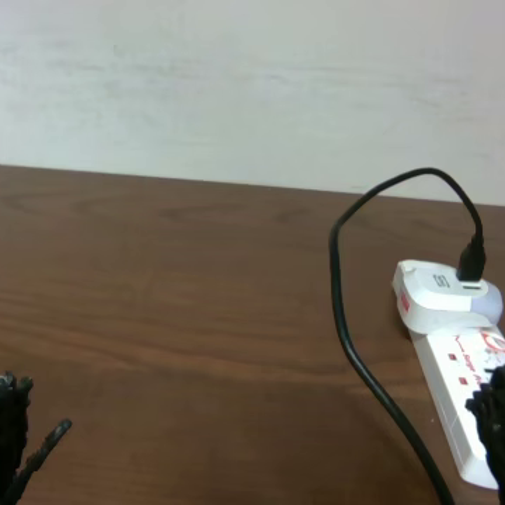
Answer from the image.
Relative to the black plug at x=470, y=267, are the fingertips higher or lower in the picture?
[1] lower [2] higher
1
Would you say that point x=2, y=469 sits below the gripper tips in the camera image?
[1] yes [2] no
1
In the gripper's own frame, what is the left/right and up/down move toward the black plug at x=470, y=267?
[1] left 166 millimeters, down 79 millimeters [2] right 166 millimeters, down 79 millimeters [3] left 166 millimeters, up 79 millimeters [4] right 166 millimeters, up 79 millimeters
2
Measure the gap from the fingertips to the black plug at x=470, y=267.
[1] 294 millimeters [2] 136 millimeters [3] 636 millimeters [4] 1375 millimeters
1
